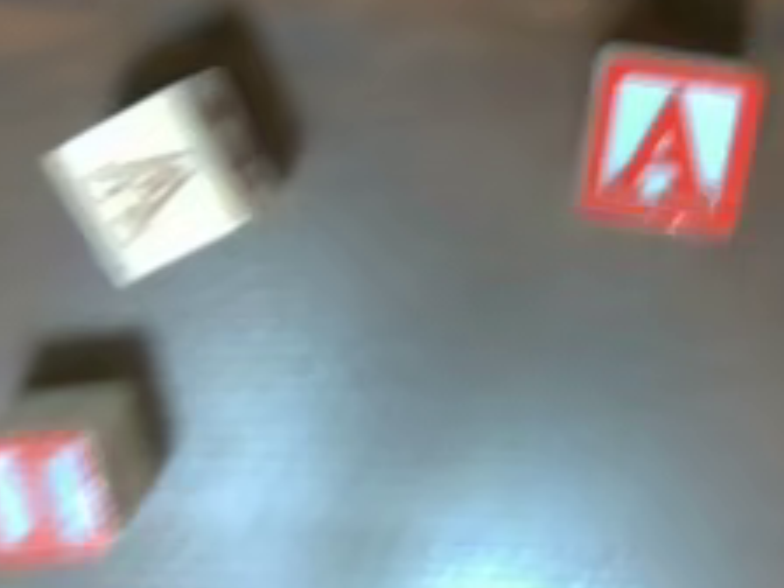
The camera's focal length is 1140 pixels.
[request] To pick up the white block @ 159,176, how wide is it across? Tell me briefly.
[reply] Something like 0.029 m.
[request] how far away is the white block @ 159,176 from the camera in this shot
Answer in a sentence.
[reply] I'd estimate 0.224 m.
[request] What is the longest dimension of the white block @ 159,176? Tell me briefly.
[reply] About 0.040 m, I think.
